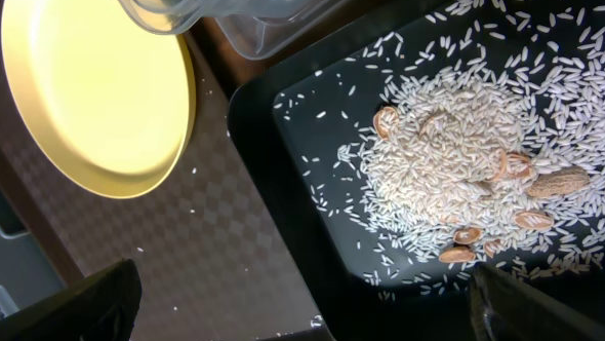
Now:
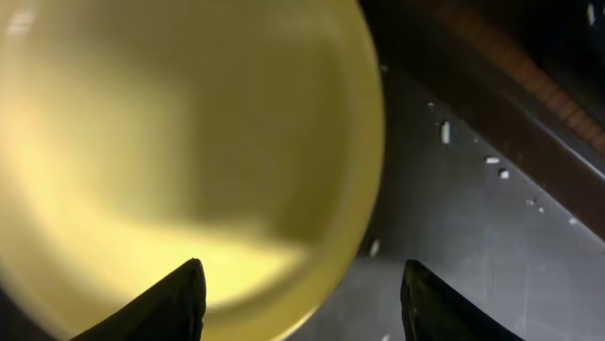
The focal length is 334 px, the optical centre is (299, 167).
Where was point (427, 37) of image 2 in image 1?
[230, 85]
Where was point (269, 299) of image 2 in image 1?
[147, 178]
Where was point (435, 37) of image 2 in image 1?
[233, 86]
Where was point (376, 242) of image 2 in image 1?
[195, 168]
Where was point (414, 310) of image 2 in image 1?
on the gripper
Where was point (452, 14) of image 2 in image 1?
[241, 79]
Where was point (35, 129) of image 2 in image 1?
[46, 53]
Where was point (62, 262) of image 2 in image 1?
[55, 128]
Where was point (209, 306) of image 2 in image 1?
[123, 172]
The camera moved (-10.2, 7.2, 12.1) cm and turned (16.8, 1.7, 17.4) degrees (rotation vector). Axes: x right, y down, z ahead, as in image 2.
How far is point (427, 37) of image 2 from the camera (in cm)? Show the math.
Match in image 1: (230, 85)
Lens distortion: small
With the camera's turn undone = (230, 85) rotated by (-16.8, -1.7, -17.4) degrees = (215, 208)
Disparity in x = 215 − 427 = -212 px
Pixels from centre = 215 − 299 = -84 px
Depth = (focal length × move right − pixels from centre × move ahead) ÷ disparity = (334 × (-10.2) − (-84) × 12.1) ÷ (-212) = (-3406.8 − (-1016.4)) ÷ (-212) = -2390.4 ÷ (-212) = 11.3 cm
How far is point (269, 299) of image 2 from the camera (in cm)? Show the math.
Match in image 1: (147, 178)
Lens distortion: small
With the camera's turn undone = (147, 178) rotated by (-16.8, -1.7, -17.4) degrees = (150, 332)
Disparity in x = 150 − 269 = -119 px
Pixels from centre = 150 − 299 = -149 px
Depth = (focal length × move right − pixels from centre × move ahead) ÷ disparity = (334 × (-10.2) − (-149) × 12.1) ÷ (-119) = (-3406.8 − (-1802.9)) ÷ (-119) = -1603.9 ÷ (-119) = 13.5 cm
